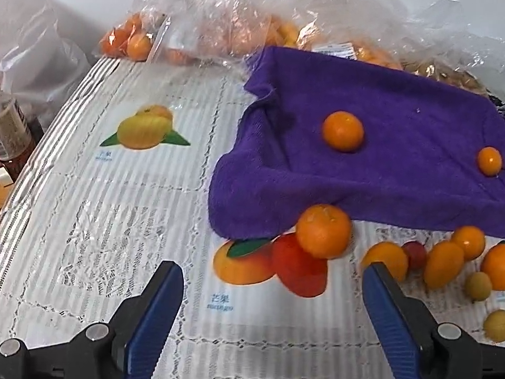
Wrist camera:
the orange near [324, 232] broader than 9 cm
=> no
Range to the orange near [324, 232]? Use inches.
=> about 8.6 in
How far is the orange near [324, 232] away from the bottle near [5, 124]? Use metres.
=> about 0.399 m
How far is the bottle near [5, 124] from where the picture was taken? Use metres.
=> about 0.300 m
